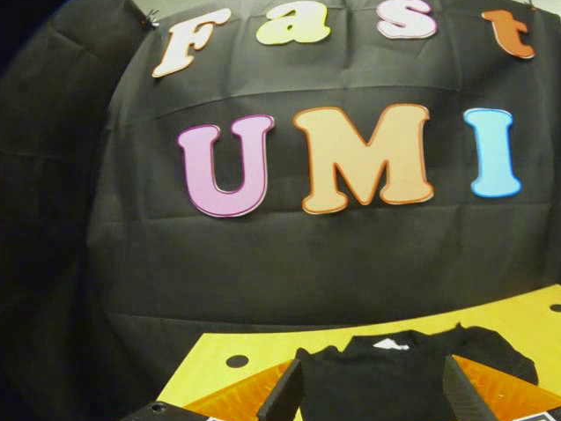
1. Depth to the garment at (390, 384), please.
Maybe 370mm.
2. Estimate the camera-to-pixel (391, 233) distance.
The depth is 662mm.
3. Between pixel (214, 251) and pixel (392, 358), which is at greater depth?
Probably pixel (214, 251).
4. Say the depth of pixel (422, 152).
I'd estimate 625mm.
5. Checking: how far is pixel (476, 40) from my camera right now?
Around 575mm.
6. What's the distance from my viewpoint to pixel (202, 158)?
Roughly 798mm from the viewpoint.
